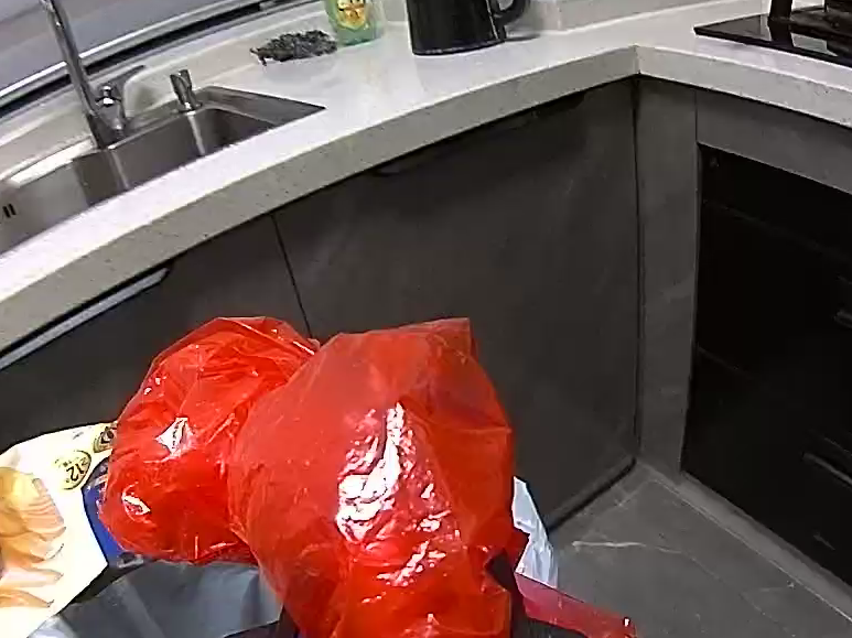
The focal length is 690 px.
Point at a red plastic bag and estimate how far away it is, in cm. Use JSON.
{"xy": [163, 501], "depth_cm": 14.0}
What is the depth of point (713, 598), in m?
1.01
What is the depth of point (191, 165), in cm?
61.5
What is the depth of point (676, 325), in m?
0.95
